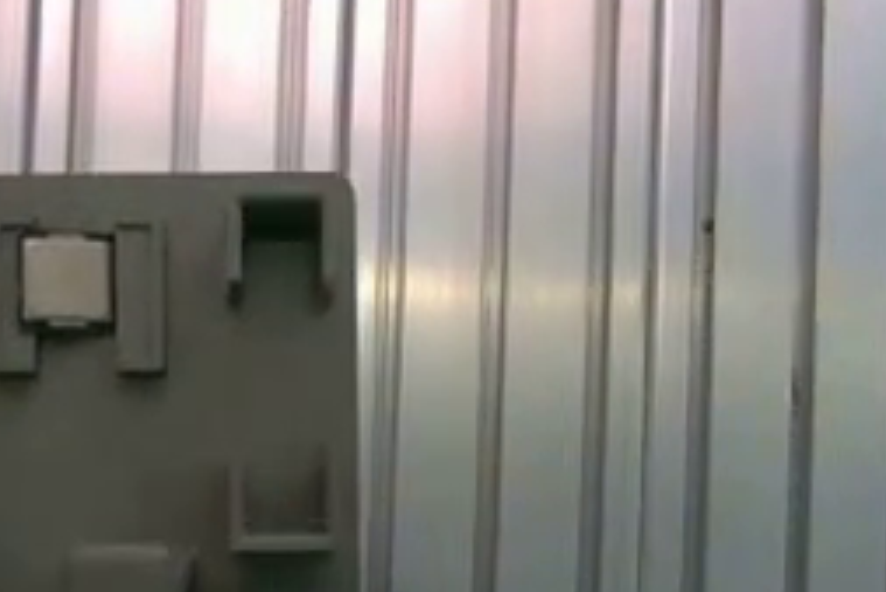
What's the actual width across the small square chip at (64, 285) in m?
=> 0.032 metres
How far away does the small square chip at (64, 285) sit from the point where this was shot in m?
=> 0.508 metres
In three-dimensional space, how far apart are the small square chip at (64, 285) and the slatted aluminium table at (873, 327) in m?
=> 0.308 metres
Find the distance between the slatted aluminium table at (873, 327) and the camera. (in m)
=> 0.533 metres
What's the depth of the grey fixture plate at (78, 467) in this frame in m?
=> 0.516 metres
